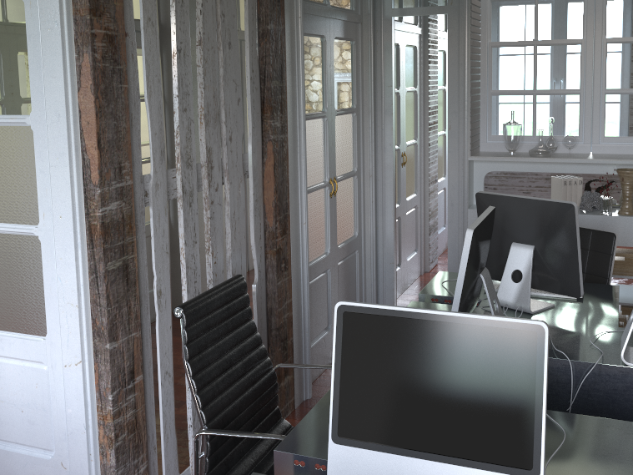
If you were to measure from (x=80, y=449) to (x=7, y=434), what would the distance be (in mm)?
400

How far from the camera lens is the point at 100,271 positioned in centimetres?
247

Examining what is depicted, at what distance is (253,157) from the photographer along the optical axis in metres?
3.47

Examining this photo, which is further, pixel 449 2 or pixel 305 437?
pixel 449 2

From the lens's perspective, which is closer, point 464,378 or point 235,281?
point 464,378

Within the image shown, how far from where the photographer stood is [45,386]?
306 centimetres

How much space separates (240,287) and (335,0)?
2.32m

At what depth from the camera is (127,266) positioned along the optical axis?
2.57 meters

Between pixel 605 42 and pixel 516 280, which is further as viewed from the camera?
pixel 605 42

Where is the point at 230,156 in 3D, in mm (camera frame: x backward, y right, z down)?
(-3265, -381, -359)

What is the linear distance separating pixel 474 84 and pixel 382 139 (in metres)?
0.71

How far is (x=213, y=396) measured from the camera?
8.08 ft

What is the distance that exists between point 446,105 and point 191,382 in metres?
5.33

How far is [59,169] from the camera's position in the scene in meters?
2.78

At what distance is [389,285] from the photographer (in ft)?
17.1

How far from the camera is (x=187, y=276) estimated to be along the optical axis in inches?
119

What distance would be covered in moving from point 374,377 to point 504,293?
1.63m

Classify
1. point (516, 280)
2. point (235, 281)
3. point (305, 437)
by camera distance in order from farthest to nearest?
point (516, 280)
point (235, 281)
point (305, 437)

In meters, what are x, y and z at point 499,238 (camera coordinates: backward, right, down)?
(-3.26, 0.81, 0.00)

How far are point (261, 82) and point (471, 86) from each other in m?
1.77

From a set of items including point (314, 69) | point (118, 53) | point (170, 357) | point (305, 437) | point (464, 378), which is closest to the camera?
point (464, 378)

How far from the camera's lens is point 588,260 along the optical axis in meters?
3.89

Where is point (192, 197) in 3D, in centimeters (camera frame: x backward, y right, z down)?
(-300, -50, -16)
